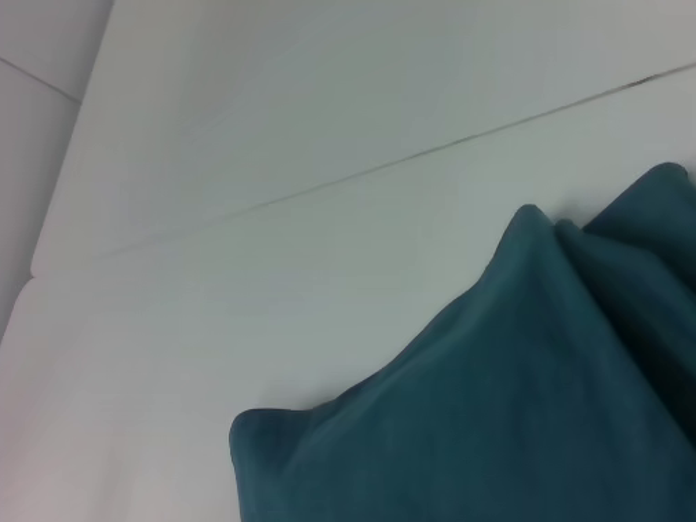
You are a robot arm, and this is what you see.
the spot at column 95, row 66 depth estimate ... 1005 millimeters.
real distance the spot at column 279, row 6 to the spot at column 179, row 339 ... 302 millimeters.
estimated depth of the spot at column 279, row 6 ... 721 millimeters.
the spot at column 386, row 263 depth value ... 488 millimeters.
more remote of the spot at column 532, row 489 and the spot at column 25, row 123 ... The spot at column 25, row 123.
